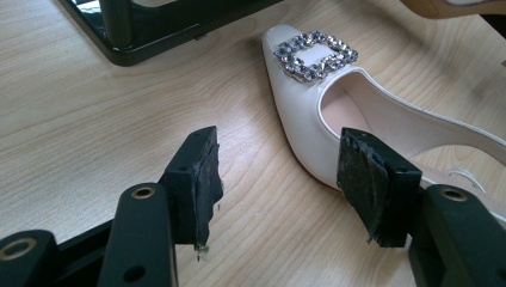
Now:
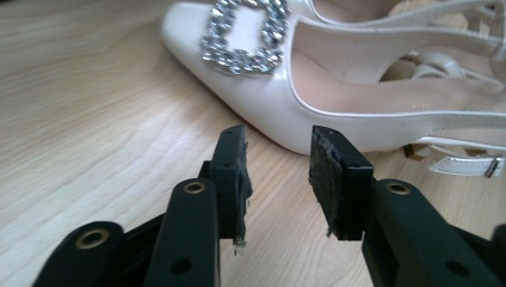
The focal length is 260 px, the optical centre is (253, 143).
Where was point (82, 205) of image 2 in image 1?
hidden
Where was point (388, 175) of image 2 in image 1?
hidden
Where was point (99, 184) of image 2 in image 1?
hidden
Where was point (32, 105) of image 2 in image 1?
[162, 142]
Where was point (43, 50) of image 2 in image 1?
[167, 98]
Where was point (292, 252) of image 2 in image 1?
[355, 271]
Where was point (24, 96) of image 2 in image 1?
[157, 134]
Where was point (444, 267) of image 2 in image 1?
on the gripper
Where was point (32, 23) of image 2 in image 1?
[159, 77]
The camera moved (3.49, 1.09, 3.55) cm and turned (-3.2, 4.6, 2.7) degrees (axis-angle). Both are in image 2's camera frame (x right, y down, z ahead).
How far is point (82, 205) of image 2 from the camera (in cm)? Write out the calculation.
In image 1: hidden, so can't triangulate
Estimated depth ≈ 11.5 cm
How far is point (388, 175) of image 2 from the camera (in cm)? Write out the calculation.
In image 1: hidden, so can't triangulate
Estimated depth ≈ 19.3 cm
